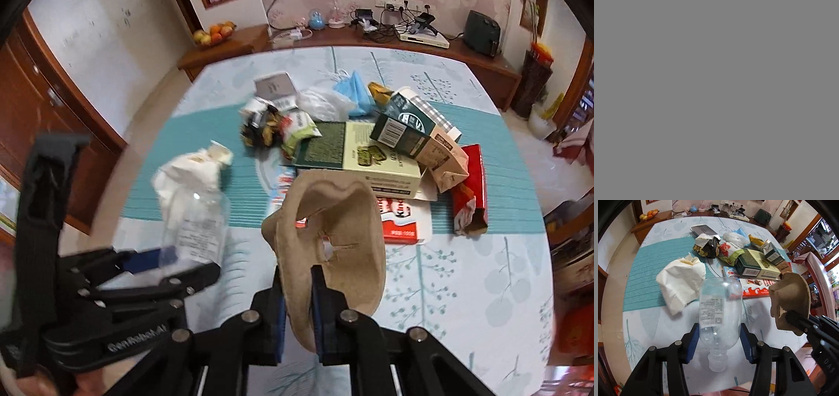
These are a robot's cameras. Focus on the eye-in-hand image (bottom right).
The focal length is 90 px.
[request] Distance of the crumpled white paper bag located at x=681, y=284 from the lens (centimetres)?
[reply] Estimated at 13.5 cm.
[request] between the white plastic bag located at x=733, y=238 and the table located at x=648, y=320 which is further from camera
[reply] The white plastic bag is farther.
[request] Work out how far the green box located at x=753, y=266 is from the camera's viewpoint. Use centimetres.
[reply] Looks like 17.8 cm.
